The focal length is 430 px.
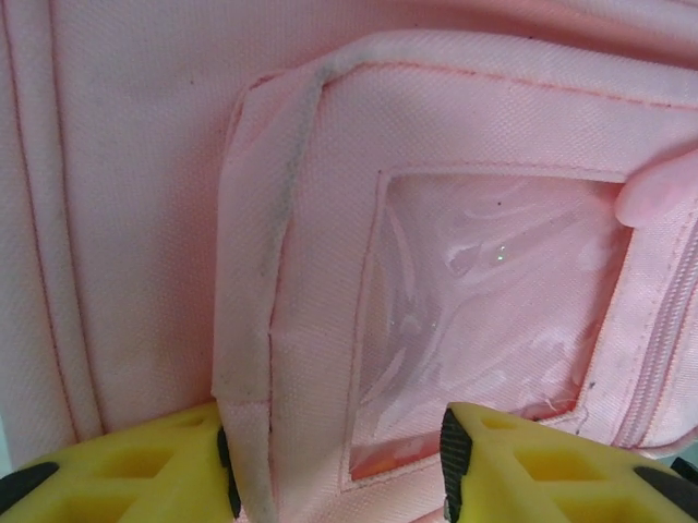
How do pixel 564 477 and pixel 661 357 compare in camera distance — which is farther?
pixel 661 357

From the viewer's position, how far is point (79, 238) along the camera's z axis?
0.229 feet

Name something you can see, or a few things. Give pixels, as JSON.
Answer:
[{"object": "clear-windowed pocket", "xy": [480, 306]}]

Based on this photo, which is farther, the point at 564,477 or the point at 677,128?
the point at 677,128

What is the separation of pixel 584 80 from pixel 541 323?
0.205 ft

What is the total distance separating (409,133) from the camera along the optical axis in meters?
0.071

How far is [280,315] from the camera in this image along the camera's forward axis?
7.2cm

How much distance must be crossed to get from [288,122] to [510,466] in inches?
2.41

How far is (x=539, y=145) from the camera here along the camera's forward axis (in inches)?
3.36

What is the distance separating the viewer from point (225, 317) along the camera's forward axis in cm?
7.3

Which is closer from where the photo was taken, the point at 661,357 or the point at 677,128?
the point at 677,128

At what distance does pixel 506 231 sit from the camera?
101 mm

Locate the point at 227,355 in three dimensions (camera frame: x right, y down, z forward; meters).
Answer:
(-0.020, 0.016, 0.074)

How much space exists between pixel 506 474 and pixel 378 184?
0.049 meters

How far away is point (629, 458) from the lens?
6.7 centimetres

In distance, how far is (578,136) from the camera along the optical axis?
8.9 centimetres

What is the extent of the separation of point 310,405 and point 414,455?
4.2cm

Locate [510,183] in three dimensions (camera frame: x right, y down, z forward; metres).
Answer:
(0.038, -0.018, 0.096)
